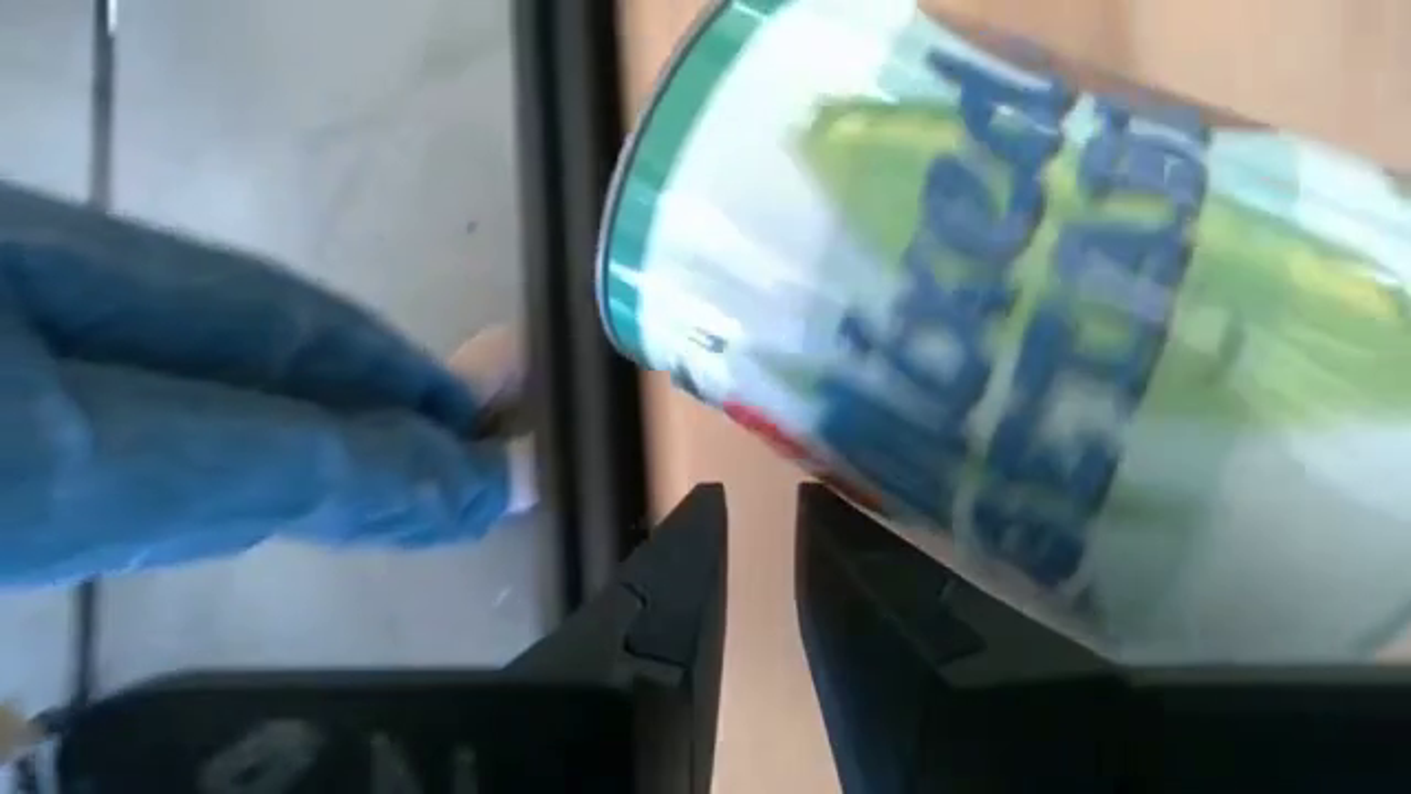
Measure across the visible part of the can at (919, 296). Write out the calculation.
Real span ≈ 7.8 cm
Endpoints: (614, 189), (1394, 464)
Span in pixels = √((1394 - 614)² + (464 - 189)²) = 827 px
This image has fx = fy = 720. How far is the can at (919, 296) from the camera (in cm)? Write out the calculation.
Depth = focal length · real span / span in pixels = 720 · 7.8 / 827 = 6.8 cm
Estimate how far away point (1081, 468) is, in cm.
6.6
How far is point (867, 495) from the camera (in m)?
0.082
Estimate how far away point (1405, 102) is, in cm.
10.3
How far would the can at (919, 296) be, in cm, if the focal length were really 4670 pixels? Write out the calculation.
Depth = focal length · real span / span in pixels = 4670 · 7.8 / 827 = 44.0 cm
